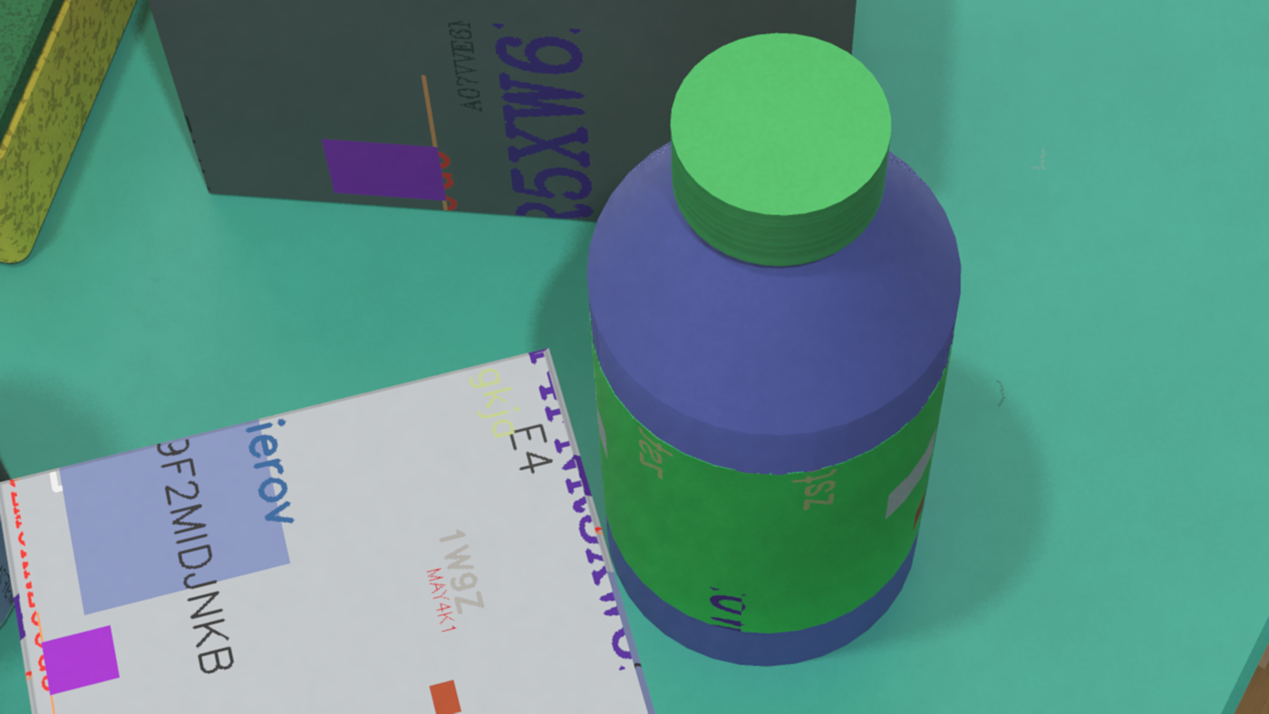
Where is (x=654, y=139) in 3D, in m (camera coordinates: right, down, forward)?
(0.004, -0.040, 0.454)

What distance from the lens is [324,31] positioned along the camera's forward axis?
0.43 m

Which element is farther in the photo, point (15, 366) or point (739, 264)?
point (15, 366)

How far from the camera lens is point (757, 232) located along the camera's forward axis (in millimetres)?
336

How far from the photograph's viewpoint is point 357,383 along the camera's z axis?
0.46 metres

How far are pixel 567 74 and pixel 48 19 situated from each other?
10.2 cm

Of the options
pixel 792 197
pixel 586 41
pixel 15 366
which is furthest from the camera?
pixel 15 366

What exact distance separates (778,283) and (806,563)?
0.223 feet

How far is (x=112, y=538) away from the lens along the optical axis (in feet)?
0.87

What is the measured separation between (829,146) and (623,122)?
0.12 metres

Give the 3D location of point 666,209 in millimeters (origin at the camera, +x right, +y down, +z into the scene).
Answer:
(5, -21, 354)

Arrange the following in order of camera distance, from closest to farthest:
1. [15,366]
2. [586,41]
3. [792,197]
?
[792,197] < [586,41] < [15,366]

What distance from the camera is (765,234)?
13.22 inches

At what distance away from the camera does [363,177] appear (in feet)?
1.56

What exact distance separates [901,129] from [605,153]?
6.6 cm

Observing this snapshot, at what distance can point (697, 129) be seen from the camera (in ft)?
1.11

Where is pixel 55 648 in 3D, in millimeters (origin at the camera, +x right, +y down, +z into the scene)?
(-60, 30, 259)

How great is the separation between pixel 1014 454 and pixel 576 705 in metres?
0.21

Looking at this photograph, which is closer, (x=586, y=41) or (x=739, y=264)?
(x=739, y=264)

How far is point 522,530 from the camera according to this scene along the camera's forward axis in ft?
0.87

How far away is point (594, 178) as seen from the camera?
0.47 meters
